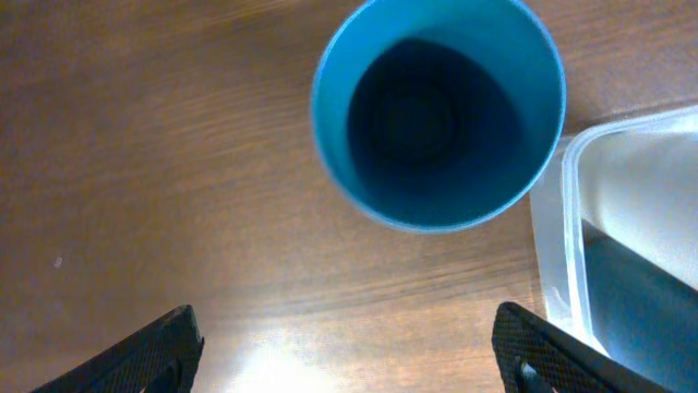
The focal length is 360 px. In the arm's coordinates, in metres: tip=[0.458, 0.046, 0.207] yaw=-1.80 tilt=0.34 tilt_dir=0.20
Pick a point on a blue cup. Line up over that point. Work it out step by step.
Blue cup: at (471, 156)
Where the gripper would land: (385, 199)
Offset right in the picture ≈ 0.053 m
Offset up in the picture ≈ 0.041 m
Picture right, in the arm's axes = (cos(yaw), sin(yaw)) = (cos(-1.80), sin(-1.80)) = (-0.227, -0.974)
Picture up, in the arm's axes = (-sin(yaw), cos(yaw)) = (0.974, -0.227)
Move = offset right * picture right + offset up * picture up = 0.053 * (-0.227, -0.974) + 0.041 * (0.974, -0.227) = (0.028, -0.061) m
Goal = tip + move = (0.458, 0.046) + (0.028, -0.061) = (0.486, -0.015) m
Distance to move = sqrt(0.028^2 + (-0.061)^2) = 0.067 m
Lined up before moving (within 0.02 m)? 0.067 >= 0.02, so no
